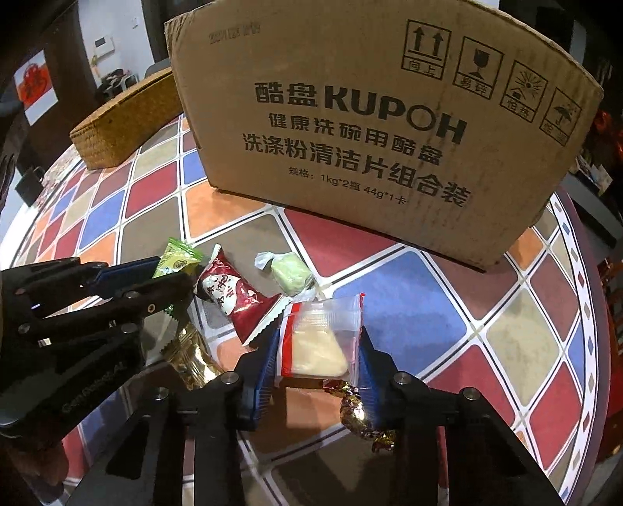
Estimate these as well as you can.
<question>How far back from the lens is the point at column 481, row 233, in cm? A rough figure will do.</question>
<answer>12</answer>
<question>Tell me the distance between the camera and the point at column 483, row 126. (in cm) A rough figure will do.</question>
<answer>7</answer>
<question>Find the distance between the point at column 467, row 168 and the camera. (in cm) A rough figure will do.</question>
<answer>9</answer>
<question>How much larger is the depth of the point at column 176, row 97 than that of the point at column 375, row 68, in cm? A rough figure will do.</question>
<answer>22</answer>
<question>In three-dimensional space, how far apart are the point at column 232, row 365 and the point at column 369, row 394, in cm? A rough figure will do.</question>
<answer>8</answer>
